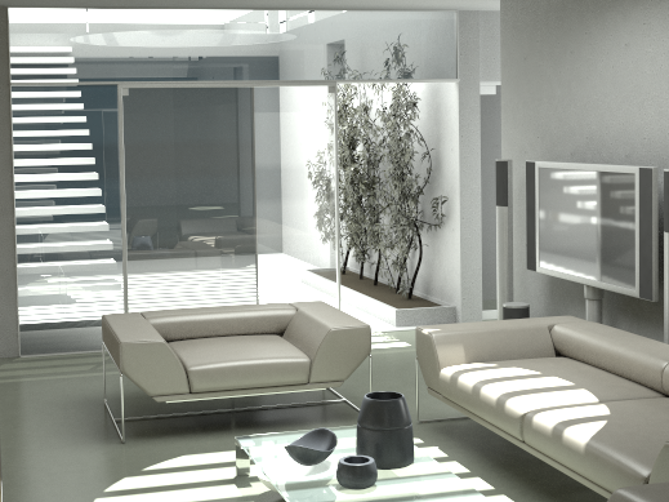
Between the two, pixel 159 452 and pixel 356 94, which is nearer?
pixel 159 452

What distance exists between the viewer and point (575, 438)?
494cm

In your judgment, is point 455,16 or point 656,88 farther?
point 455,16

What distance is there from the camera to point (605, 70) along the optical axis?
745 cm

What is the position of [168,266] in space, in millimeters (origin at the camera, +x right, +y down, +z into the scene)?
(-1328, 121, 9106)

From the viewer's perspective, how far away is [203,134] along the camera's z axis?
9080mm

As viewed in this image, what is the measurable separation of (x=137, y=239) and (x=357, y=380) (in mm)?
2260

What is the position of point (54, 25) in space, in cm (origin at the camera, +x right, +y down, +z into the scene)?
(-216, -174, 869)

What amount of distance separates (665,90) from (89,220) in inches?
176

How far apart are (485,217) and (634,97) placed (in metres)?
3.11

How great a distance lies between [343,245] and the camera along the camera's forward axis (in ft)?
44.8

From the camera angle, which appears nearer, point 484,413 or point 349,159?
point 484,413

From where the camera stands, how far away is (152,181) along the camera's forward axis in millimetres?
9002

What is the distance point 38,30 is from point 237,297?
2.63m

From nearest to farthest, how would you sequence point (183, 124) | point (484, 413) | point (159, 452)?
1. point (484, 413)
2. point (159, 452)
3. point (183, 124)

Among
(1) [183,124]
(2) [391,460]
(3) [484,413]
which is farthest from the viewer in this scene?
(1) [183,124]

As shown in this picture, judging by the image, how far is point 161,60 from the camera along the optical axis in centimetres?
897

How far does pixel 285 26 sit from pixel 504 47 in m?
1.78

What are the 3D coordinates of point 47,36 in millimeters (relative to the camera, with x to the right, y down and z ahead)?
(-2218, -1651, 8688)

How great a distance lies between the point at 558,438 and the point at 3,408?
3.78 meters

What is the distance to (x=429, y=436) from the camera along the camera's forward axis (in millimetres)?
6467

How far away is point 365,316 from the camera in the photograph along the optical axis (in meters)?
10.5

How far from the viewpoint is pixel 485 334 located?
21.5 feet
